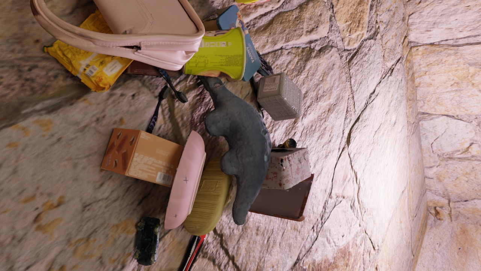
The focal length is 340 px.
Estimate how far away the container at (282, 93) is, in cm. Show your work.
Edge pixels: (279, 73), (279, 120)
Actual size ≈ 13.2 cm
Apparent size = 120 - 73 = 47 px
Distance = focal length * actual size / apparent size = 340 * 13.2 / 47 = 95.5 cm
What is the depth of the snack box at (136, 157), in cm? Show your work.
Edge pixels: (108, 144), (178, 165)
Actual size ≈ 12.8 cm
Apparent size = sqrt((178 - 108)^2 + (165 - 144)^2) = 73 px
Distance = focal length * actual size / apparent size = 340 * 12.8 / 73 = 59.6 cm
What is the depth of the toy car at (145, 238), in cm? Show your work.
Edge pixels: (149, 216), (144, 265)
Actual size ≈ 9.4 cm
Apparent size = sqrt((149 - 144)^2 + (265 - 216)^2) = 49 px
Distance = focal length * actual size / apparent size = 340 * 9.4 / 49 = 65.2 cm
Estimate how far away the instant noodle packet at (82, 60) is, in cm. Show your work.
Edge pixels: (80, 24), (117, 78)
Actual size ≈ 10.6 cm
Apparent size = sqrt((117 - 80)^2 + (78 - 24)^2) = 65 px
Distance = focal length * actual size / apparent size = 340 * 10.6 / 65 = 55.4 cm
